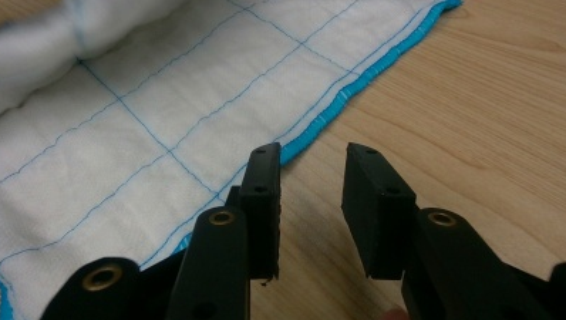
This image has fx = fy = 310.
### Which of the spot at pixel (67, 144) and the spot at pixel (155, 23) is at the front, depth-wise? Tell me briefly.
The spot at pixel (67, 144), by the look of it.

### What's the depth of the spot at pixel (363, 103) in this frame, in inches? Tell me briefly.
6.0 inches, roughly.

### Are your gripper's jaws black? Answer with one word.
Yes

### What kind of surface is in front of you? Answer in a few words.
A light wood-grain surface

### What's the z-distance of the spot at pixel (192, 51) from the camera, in inches? Tell me briefly.
About 7.0 inches.

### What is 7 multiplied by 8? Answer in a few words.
Fifty-six

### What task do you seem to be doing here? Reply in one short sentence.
I seem to be reaching for the edge of a cloth, perhaps to fold or move it.

### please estimate depth for the cloth at (158, 107)
(in inches) Tell me briefly.
Approximately 6.2 inches.

